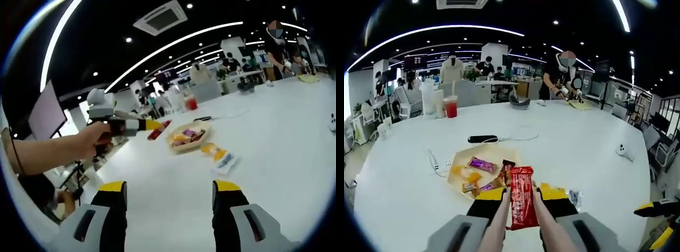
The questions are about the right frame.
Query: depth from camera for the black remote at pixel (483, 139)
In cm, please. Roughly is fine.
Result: 44 centimetres
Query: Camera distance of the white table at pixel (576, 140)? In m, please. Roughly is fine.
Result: 0.51 metres
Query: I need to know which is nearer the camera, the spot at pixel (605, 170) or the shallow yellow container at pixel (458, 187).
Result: the shallow yellow container at pixel (458, 187)
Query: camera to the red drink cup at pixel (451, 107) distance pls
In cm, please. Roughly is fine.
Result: 63 centimetres
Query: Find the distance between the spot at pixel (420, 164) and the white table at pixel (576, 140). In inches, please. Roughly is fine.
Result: 27 inches
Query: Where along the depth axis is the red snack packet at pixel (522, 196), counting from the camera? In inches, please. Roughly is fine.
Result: 4 inches
